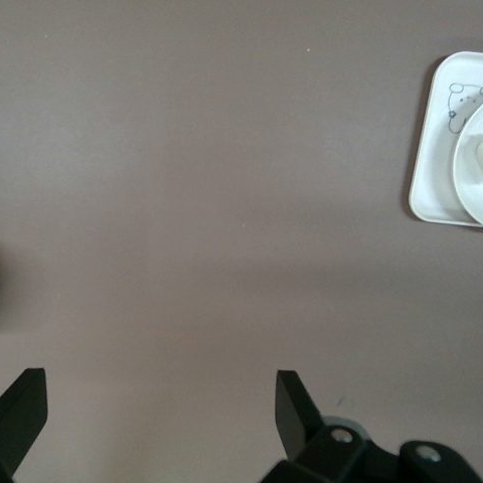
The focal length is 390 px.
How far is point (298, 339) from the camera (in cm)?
58.3
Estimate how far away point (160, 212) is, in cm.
54.9
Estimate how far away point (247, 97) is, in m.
0.520
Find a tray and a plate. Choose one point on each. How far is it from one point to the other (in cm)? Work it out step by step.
Tray: at (467, 77), depth ≈ 50.9 cm
Plate: at (480, 193), depth ≈ 53.7 cm
Difference in the image plane ≈ 15.4 cm
Depth difference = 53.7 - 50.9 = 2.8 cm
Straight-line distance = √(difference in the image plane² + depth difference²) = √(15.4² + 2.8²) = 15.7 cm
